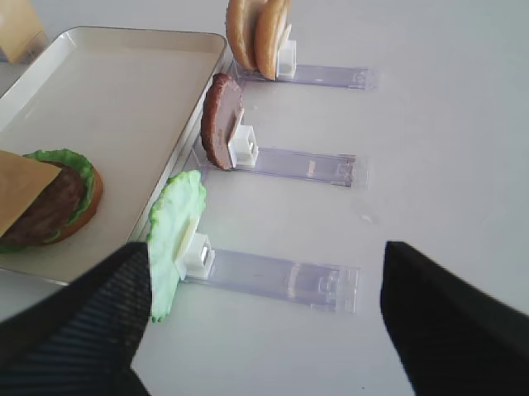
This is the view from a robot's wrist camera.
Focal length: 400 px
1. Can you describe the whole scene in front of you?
I see a white surface with three clear plastic strips, each with a white block at one end, and next to these blocks stand what look like toy buns, a brown patty and a green lettuce leaf. To the left is a light-coloured tray with a partly built burger in it. My two dark gripper fingers show at the bottom of the view.
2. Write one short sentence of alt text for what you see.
Burger ingredients stand by clear plastic strips beside a tray holding a partly built burger.
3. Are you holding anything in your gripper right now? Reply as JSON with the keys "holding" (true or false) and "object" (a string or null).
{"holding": false, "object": null}
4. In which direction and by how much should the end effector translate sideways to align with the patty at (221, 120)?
left: 1.5 inches
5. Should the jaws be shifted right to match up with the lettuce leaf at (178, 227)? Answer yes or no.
no
